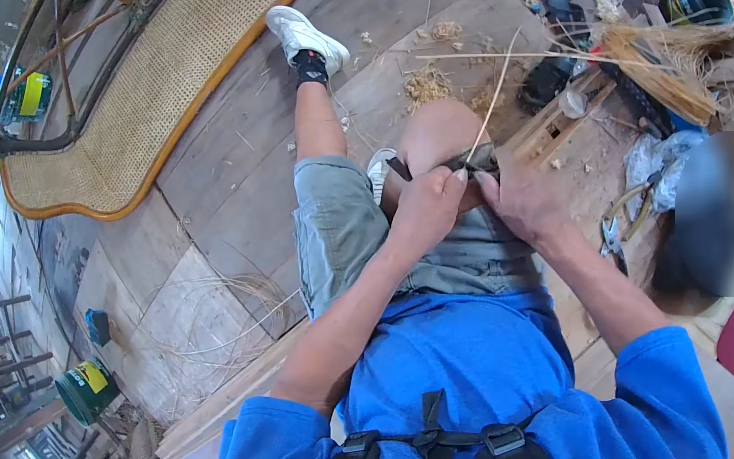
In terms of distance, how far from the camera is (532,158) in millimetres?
522

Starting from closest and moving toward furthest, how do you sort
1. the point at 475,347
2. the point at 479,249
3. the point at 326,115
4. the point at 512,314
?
the point at 475,347
the point at 512,314
the point at 479,249
the point at 326,115

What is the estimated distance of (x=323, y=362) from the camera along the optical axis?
32.5cm

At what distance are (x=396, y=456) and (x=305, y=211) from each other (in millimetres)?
393

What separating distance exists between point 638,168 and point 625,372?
396mm

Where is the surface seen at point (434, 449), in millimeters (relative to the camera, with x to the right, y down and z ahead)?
(48, 178, 208)

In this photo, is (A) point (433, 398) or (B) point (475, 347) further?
(B) point (475, 347)

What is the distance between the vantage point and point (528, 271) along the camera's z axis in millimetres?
373

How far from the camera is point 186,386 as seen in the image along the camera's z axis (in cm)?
101.2

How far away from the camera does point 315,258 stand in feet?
1.59

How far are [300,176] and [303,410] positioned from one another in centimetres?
37.1

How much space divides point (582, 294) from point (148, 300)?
1255 mm

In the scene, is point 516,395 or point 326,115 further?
point 326,115

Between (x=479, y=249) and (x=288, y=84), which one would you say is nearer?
(x=479, y=249)

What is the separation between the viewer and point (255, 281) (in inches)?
34.15

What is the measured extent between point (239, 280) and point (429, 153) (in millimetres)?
725

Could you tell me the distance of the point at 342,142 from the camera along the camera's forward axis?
2.073ft

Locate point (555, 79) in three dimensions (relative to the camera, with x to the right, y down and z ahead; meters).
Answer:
(0.473, -0.381, 0.642)

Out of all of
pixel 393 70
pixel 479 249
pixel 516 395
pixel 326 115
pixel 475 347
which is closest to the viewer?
pixel 516 395

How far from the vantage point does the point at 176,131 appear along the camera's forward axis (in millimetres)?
818

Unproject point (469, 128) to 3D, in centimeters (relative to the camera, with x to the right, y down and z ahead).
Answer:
(12.4, -12.4, 36.3)

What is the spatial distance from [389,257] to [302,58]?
22.47 inches

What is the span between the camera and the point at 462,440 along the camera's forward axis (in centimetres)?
20.6
